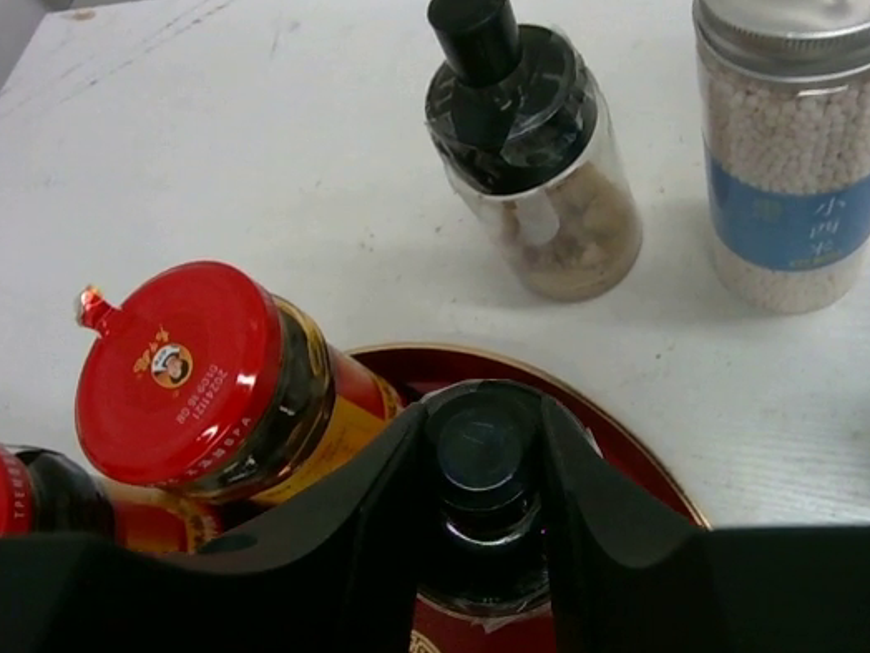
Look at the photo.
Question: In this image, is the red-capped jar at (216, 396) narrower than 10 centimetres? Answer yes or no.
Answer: Yes

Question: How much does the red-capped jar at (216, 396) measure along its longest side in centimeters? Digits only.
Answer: 10.1

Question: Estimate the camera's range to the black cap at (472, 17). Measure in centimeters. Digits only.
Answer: 19.1

